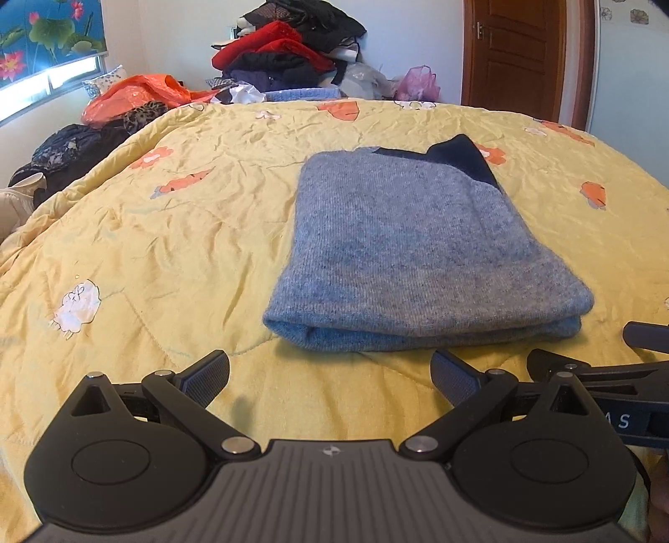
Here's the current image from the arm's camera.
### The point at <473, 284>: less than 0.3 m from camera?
Yes.

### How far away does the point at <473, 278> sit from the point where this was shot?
0.189 m.

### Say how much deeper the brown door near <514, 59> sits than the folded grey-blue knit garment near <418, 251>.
1.432 m.

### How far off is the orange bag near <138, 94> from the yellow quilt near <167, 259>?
0.883 m.

